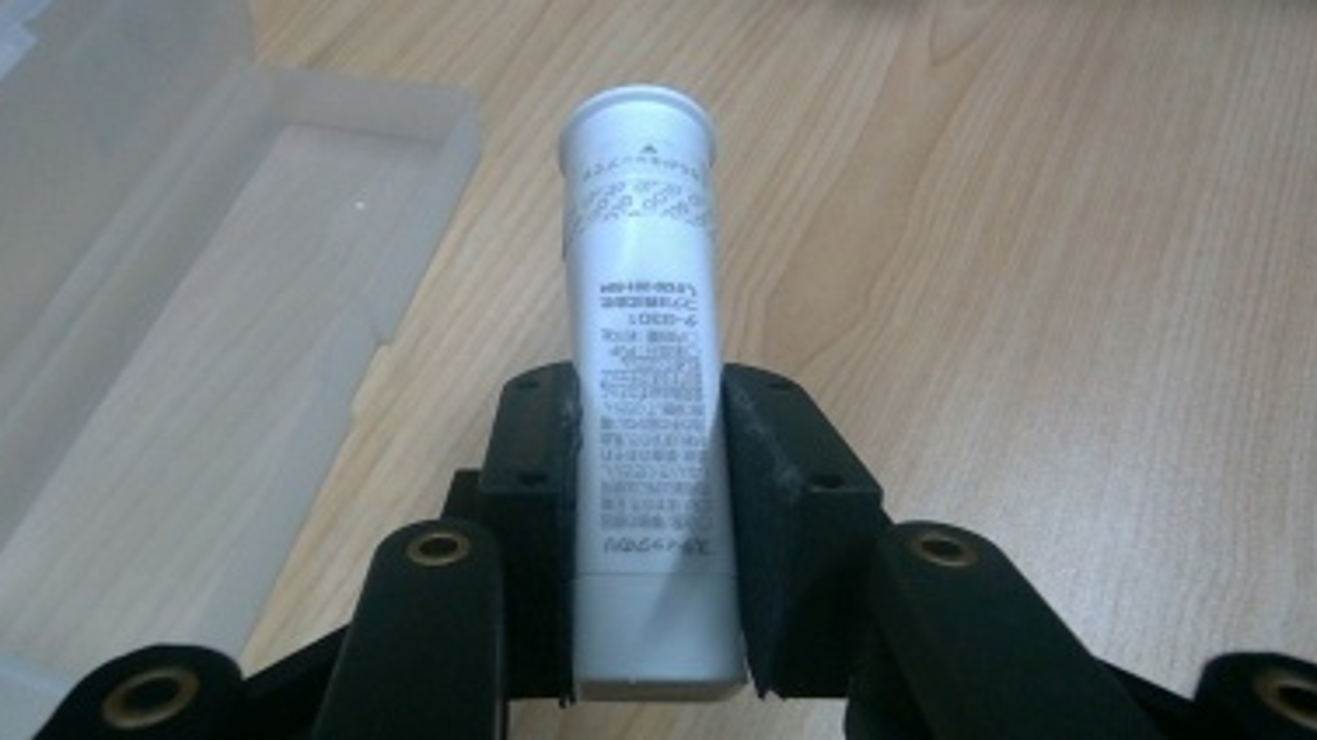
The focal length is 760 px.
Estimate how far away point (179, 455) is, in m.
0.185
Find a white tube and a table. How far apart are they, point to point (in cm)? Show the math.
White tube: pixel (648, 389), depth ~ 9.6 cm
Table: pixel (1060, 249), depth ~ 19.4 cm
Gap in the image plane ~ 12.2 cm
Depth gap = 19.4 - 9.6 = 9.8 cm
Distance = sqrt(gap in the image plane**2 + depth gap**2) = sqrt(12.2**2 + 9.8**2) = 15.6 cm
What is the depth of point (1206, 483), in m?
0.163
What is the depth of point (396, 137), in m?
0.234
